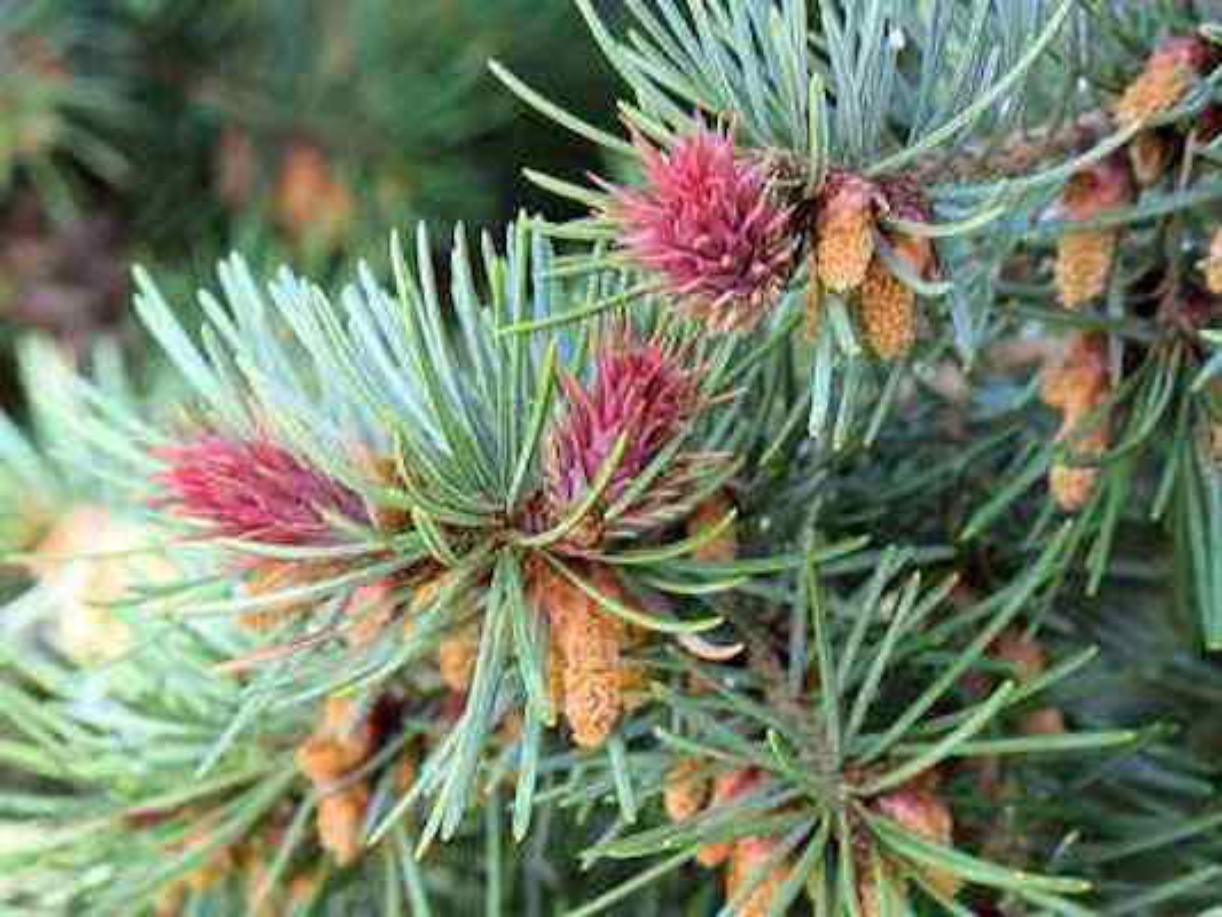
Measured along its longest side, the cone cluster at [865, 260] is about 2 cm.
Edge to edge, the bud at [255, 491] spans 1 cm.
